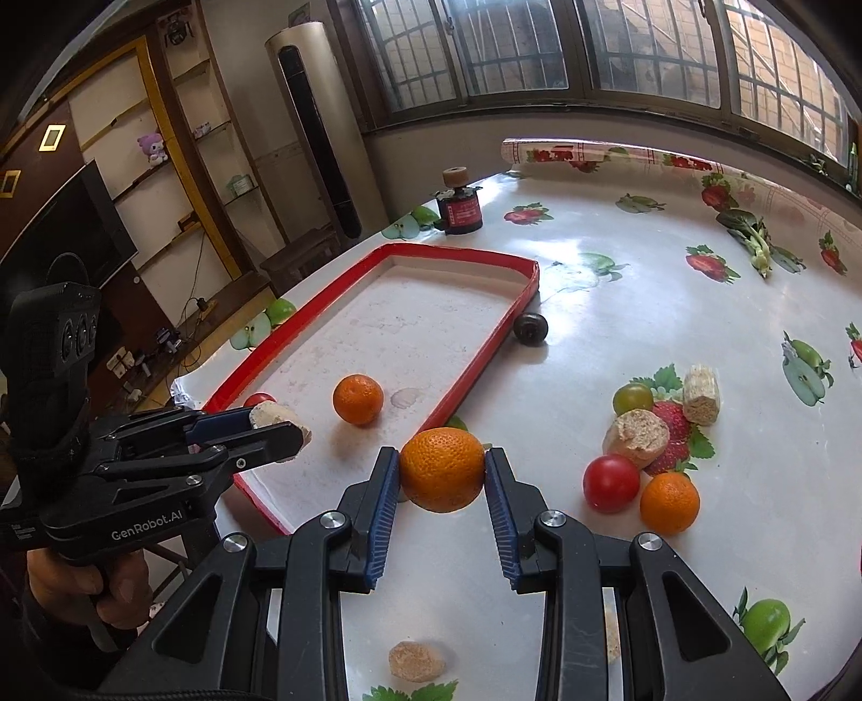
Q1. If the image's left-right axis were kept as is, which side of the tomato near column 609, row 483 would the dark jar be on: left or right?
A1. Left.

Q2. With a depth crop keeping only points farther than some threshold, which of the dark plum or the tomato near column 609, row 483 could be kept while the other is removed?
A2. The dark plum.

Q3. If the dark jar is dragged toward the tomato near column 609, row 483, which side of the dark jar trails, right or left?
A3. Left.

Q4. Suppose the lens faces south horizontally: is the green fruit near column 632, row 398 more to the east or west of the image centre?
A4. West.

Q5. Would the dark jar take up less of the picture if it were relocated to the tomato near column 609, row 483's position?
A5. No.

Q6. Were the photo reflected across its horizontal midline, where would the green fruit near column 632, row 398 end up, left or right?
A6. Right.

